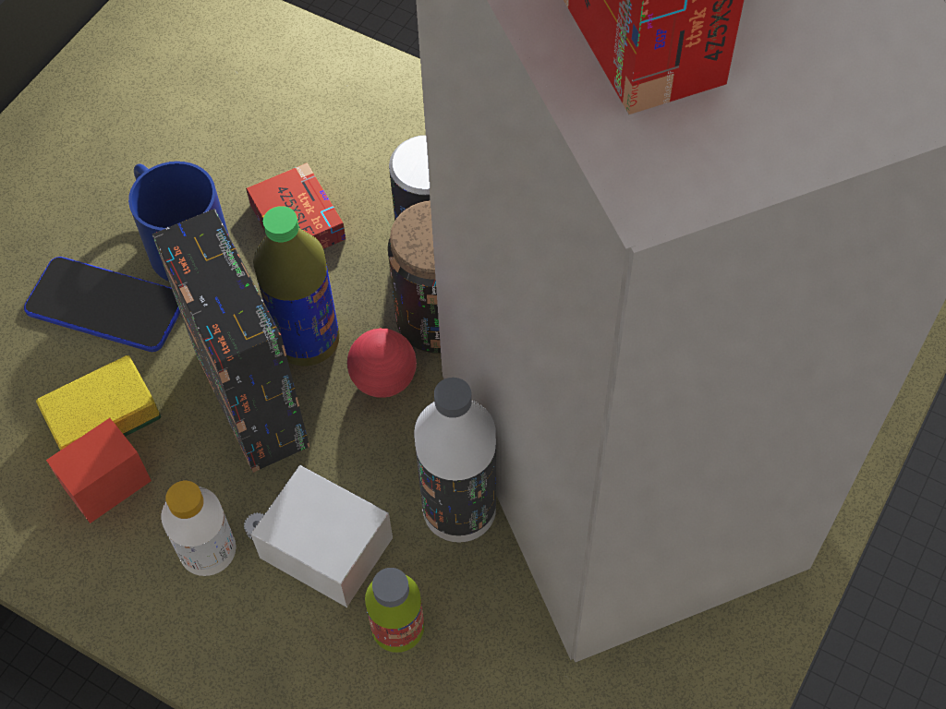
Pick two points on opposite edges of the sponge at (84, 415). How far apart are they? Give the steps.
Physical size ≈ 9.6 cm
Edges: (51, 432), (145, 386)
Size in pixels = √((145 − 51)² + (432 − 386)²) = 105 px
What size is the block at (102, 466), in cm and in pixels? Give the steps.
Physical size ≈ 7.0 cm
Edges: (66, 492), (132, 446)
Size in pixels = √((132 − 66)² + (492 − 446)²) = 80 px
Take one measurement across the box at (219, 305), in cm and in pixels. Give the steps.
Physical size ≈ 24.9 cm
Edges: (179, 222), (291, 455)
Size in pixels = √((291 − 179)² + (455 − 222)²) = 259 px
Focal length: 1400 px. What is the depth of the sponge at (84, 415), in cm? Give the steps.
Depth = focal length × physical size / size in pixels = 1400 × 9.6 / 105 = 128.0 cm
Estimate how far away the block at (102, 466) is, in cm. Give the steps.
Depth = focal length × physical size / size in pixels = 1400 × 7.0 / 80 = 122.5 cm
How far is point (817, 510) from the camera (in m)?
1.138
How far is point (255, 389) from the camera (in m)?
1.211
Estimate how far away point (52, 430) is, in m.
1.316
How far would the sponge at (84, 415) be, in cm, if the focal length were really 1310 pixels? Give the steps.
Depth = focal length × physical size / size in pixels = 1310 × 9.6 / 105 = 119.8 cm
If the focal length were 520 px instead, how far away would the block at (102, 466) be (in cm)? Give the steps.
Depth = focal length × physical size / size in pixels = 520 × 7.0 / 80 = 45.5 cm
